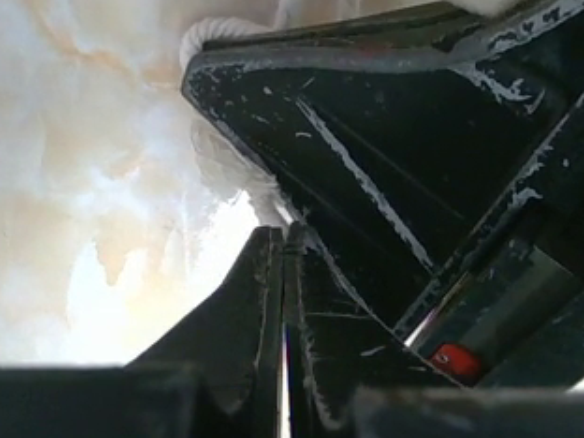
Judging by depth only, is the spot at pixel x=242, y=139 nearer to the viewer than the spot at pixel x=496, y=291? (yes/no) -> No
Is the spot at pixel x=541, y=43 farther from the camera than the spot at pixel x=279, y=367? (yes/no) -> Yes
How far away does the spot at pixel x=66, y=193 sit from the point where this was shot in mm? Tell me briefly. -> Roughly 186 millimetres.
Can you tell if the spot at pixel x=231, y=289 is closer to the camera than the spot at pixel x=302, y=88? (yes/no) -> Yes
